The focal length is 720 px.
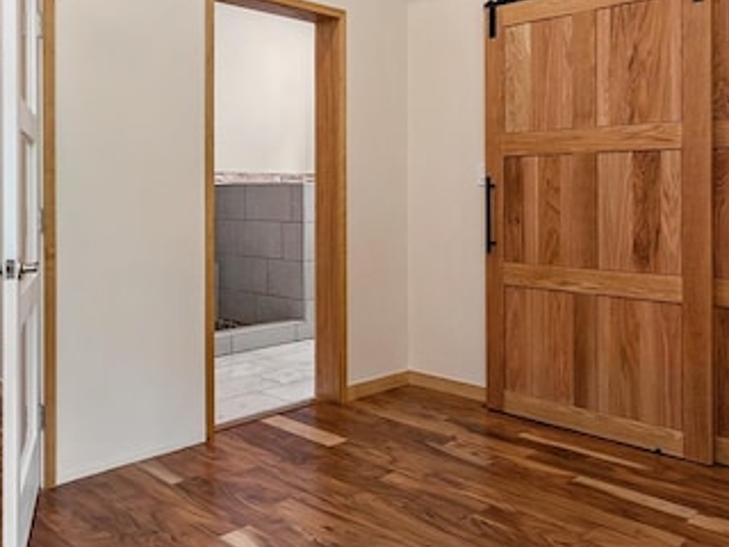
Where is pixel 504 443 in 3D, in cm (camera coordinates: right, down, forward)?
(64, 77, 349)

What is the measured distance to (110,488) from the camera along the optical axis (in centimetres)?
287

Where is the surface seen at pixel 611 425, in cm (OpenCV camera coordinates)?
(115, 69, 356)

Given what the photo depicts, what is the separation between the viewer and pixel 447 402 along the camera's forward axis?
4.15 m

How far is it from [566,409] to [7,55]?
2.96m

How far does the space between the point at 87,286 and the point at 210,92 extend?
3.46 ft

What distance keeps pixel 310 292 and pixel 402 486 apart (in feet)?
9.76

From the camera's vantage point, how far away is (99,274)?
115 inches

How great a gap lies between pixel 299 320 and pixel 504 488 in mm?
3076

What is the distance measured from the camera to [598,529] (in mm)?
2630

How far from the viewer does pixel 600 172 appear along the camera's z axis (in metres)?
3.50

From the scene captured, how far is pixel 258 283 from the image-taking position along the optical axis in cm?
605

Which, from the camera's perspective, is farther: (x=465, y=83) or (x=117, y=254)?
(x=465, y=83)

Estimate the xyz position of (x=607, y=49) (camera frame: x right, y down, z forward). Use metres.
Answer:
(1.15, -1.08, 3.42)

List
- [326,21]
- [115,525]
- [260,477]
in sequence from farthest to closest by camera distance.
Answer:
[326,21]
[260,477]
[115,525]

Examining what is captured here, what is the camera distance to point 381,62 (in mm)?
4151

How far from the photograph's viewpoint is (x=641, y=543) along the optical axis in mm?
2540

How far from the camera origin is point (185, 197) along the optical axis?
126 inches

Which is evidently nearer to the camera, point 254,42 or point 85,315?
point 85,315

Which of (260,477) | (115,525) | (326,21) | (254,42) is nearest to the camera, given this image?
(115,525)

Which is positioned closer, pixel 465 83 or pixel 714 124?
pixel 714 124

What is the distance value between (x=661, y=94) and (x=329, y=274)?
6.23ft

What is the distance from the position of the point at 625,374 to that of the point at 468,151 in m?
1.42
